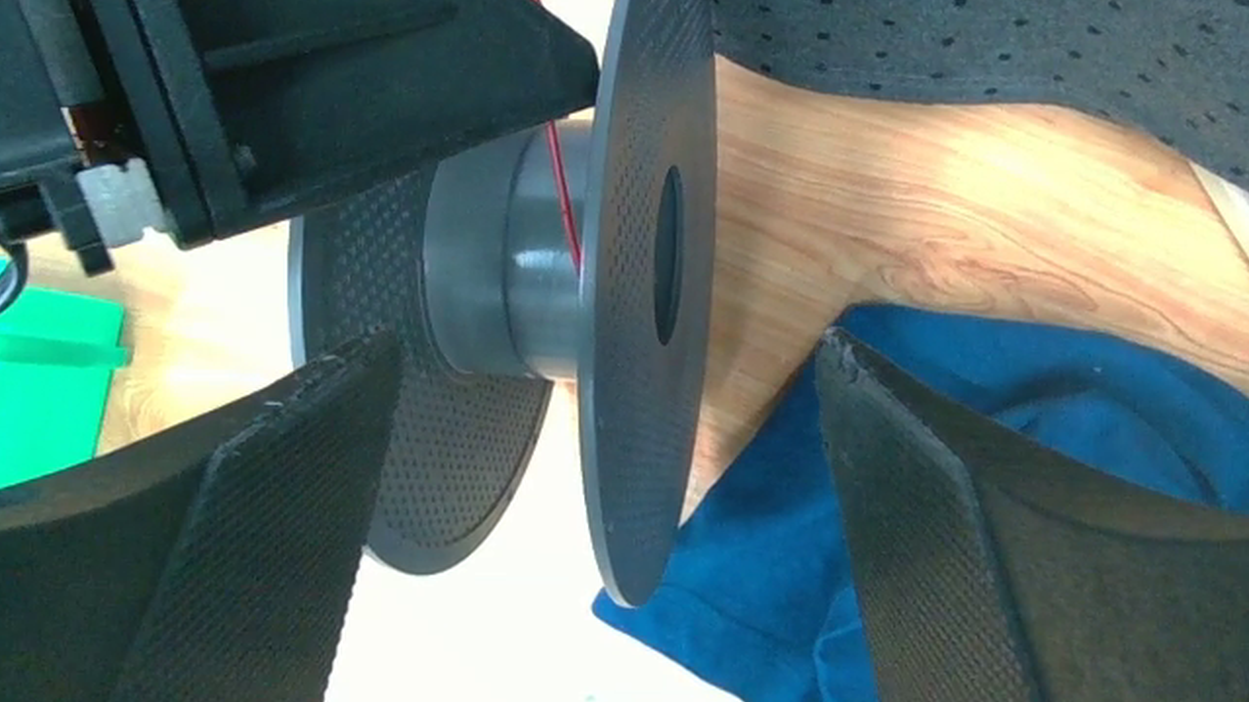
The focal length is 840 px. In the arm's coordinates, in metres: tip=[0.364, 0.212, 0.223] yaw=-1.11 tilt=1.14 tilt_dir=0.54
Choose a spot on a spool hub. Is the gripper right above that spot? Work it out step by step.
Spool hub: pixel (503, 255)
Going straight down, the gripper lands at: (671, 390)
Gap right in the picture ≈ -0.041 m
Gap up in the picture ≈ 0.034 m
Picture right, in the arm's axes = (cos(yaw), sin(yaw)) = (cos(-1.11), sin(-1.11)) = (0.445, -0.896)
Picture up, in the arm's axes = (-sin(yaw), cos(yaw)) = (0.896, 0.445)
Move = gap right × picture right + gap up × picture up = -0.041 × (0.445, -0.896) + 0.034 × (0.896, 0.445) = (0.012, 0.052) m
Target = tip + move = (0.364, 0.212) + (0.012, 0.052) = (0.376, 0.264) m
Distance to move = √(0.012² + 0.052²) = 0.053 m
Lined up (within 0.02 m)? 0.053 ≥ 0.02, so no
